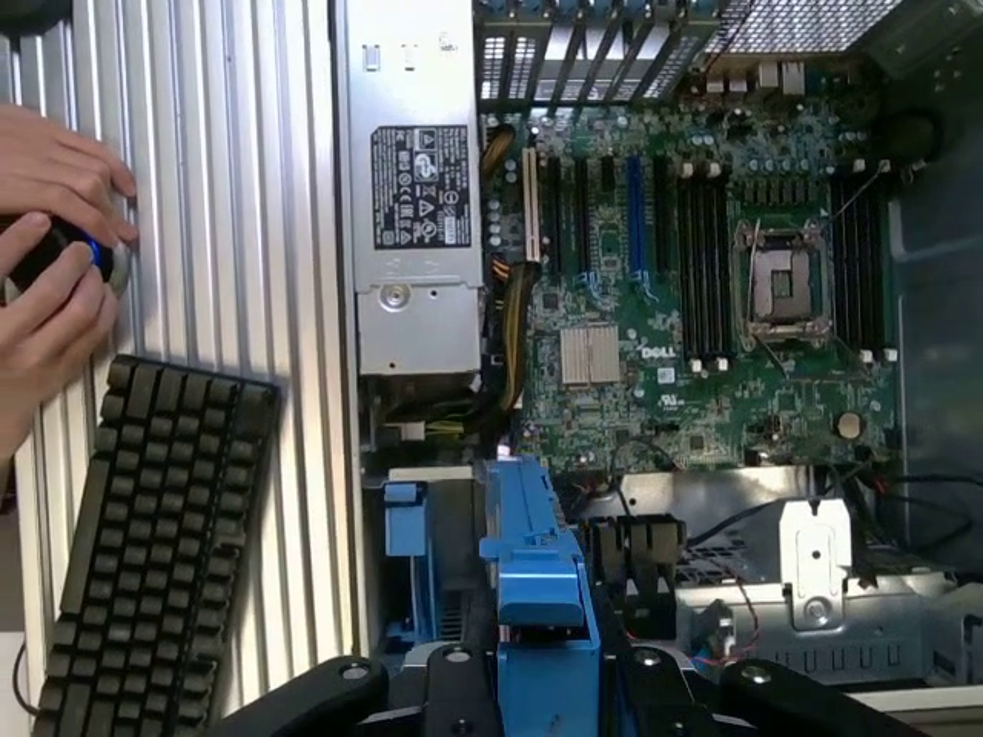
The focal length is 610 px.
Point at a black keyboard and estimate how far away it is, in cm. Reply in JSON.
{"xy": [154, 553], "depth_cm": 44.5}
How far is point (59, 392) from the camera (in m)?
0.471
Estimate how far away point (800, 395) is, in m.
0.478
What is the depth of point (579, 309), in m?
0.468
